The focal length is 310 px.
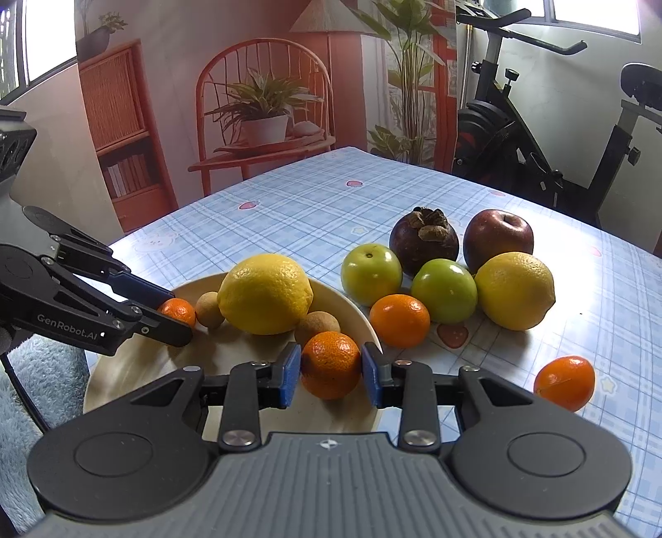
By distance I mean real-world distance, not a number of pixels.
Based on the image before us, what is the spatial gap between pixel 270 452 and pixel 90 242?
0.221 metres

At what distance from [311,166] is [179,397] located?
52.9 cm

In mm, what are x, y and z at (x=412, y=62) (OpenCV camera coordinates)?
(288, -712, 837)

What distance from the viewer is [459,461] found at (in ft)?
0.153

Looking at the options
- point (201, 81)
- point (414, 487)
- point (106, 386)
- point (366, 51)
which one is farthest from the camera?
point (366, 51)

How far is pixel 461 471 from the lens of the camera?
0.145 ft

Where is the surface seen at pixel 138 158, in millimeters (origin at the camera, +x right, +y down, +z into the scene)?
(-545, -332, 729)

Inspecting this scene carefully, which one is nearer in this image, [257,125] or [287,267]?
[287,267]

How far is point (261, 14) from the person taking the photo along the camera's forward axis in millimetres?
624

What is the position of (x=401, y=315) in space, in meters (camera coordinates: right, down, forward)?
(0.046, 0.026, 0.186)

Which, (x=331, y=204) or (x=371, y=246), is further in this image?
(x=331, y=204)

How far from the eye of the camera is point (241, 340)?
0.701 ft

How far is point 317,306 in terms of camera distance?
0.214 m

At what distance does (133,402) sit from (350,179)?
450mm

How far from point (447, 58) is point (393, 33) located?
0.758 ft

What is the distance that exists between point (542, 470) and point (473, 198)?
0.418m

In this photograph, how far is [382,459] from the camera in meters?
0.050

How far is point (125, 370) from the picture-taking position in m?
0.179

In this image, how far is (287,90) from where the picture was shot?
78.8 centimetres

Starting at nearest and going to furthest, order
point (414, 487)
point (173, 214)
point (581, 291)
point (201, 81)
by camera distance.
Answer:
point (414, 487)
point (581, 291)
point (173, 214)
point (201, 81)

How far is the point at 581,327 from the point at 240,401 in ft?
0.855

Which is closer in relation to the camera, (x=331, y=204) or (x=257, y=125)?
(x=331, y=204)

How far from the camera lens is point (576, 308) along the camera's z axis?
206 mm
